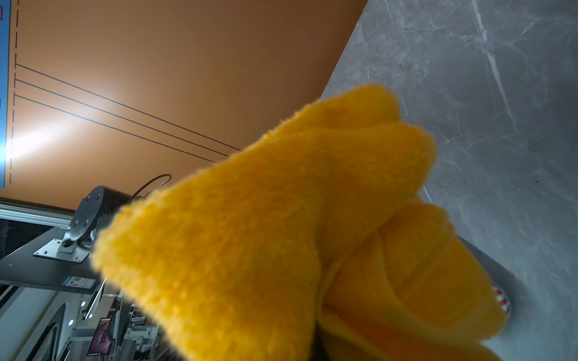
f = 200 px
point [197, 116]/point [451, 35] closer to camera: Point [451, 35].
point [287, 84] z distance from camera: 68.2 centimetres.
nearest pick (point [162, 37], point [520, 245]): Point [520, 245].
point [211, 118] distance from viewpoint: 66.6 centimetres.
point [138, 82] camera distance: 56.8 centimetres.
